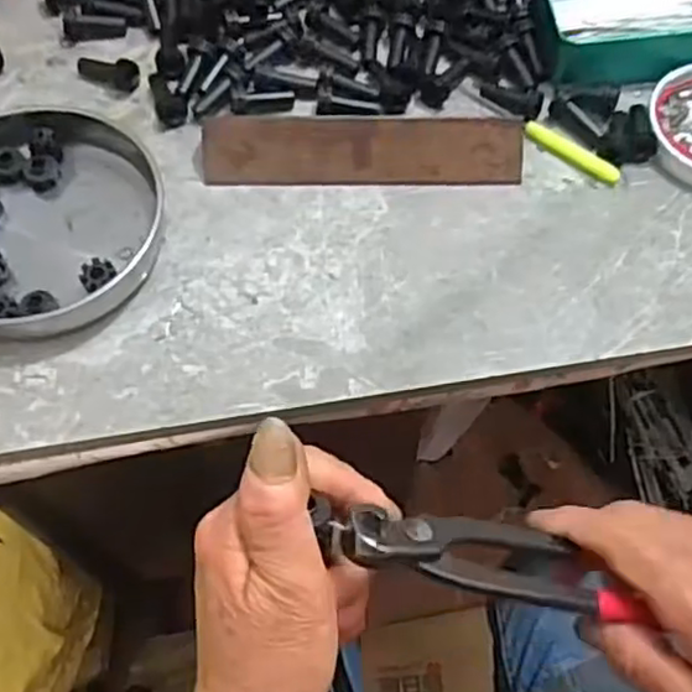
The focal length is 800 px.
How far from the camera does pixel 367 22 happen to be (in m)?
0.532

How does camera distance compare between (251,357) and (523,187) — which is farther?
(523,187)

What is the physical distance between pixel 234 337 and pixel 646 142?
27.1cm

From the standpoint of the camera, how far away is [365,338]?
424 mm

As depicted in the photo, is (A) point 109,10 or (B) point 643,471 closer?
(A) point 109,10

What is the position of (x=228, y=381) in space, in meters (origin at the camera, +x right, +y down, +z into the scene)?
(-0.061, 0.019, 0.413)

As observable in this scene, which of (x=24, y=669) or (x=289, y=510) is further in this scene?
(x=24, y=669)

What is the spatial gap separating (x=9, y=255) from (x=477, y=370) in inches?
10.29

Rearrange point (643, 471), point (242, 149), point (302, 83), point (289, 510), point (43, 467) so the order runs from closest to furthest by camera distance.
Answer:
point (289, 510) → point (43, 467) → point (242, 149) → point (302, 83) → point (643, 471)

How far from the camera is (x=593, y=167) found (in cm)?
47.7

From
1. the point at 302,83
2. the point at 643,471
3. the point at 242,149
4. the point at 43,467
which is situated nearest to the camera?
the point at 43,467

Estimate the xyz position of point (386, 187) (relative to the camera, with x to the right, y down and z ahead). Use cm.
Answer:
(2.4, -9.2, 47.5)

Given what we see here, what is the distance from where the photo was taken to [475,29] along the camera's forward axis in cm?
51.9

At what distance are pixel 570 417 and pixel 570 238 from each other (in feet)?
2.691

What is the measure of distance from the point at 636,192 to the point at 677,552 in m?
0.253

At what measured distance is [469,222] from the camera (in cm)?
46.2

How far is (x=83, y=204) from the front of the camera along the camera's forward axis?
474 mm

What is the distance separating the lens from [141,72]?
515 mm

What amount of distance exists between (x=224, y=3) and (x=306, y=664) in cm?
42.0

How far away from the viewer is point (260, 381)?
413mm

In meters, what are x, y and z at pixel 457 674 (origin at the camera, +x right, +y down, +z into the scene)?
(0.154, 0.453, 1.063)

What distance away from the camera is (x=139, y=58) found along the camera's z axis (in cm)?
52.1

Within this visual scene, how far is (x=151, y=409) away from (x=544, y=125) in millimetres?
288
